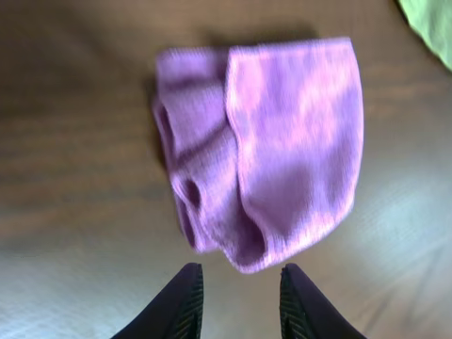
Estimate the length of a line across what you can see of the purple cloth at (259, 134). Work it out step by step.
Real size ≈ 12.7 cm
Edges: (254, 47), (268, 266)
Apparent size = √((268 - 254)² + (266 - 47)²) = 219 px
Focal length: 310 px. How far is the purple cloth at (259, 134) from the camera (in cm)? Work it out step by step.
Depth = focal length · real size / apparent size = 310 · 12.7 / 219 = 18.0 cm
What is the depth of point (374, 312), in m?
0.30
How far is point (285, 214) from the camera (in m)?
0.17
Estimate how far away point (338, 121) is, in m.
0.22
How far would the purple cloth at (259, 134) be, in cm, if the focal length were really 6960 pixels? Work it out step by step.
Depth = focal length · real size / apparent size = 6960 · 12.7 / 219 = 403.6 cm
